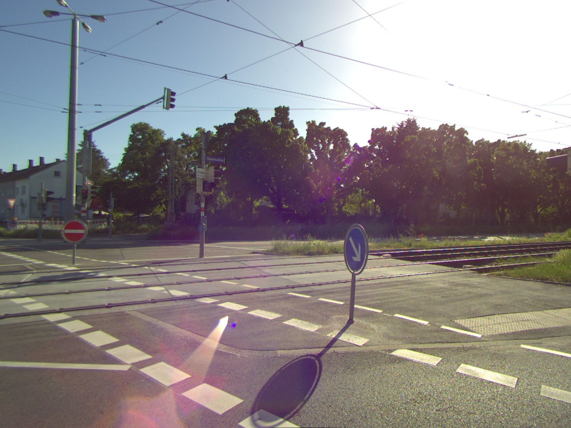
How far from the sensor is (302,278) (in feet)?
25.6

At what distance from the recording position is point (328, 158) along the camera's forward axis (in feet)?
141

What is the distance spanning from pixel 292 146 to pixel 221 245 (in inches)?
680

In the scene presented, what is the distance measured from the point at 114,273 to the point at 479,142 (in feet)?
195

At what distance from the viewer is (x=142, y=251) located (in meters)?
14.1

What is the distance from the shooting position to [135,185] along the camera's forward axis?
34.6 metres

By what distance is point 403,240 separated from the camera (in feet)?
55.3

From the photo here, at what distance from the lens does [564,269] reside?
7.90 meters

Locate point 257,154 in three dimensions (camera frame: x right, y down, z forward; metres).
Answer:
(-2.37, -4.82, 30.01)

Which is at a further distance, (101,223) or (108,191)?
(101,223)

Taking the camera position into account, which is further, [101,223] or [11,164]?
[11,164]

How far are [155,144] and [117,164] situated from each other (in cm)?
1505

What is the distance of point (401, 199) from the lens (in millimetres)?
59051

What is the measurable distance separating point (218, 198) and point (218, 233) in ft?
89.0

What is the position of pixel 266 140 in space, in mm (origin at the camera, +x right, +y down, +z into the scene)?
(-1636, -6118, 30786)

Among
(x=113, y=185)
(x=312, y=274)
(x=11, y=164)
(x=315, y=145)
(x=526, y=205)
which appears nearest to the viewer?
(x=312, y=274)

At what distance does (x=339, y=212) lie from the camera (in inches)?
1992

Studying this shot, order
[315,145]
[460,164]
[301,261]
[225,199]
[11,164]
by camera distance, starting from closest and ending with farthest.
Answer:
[301,261] < [460,164] < [315,145] < [225,199] < [11,164]

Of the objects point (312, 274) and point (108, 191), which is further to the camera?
point (108, 191)

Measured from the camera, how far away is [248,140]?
29.8 metres

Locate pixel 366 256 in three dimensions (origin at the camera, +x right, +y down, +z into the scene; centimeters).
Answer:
(110, 55, 467)

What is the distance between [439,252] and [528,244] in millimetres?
9181

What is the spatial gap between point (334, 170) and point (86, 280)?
36.7 meters
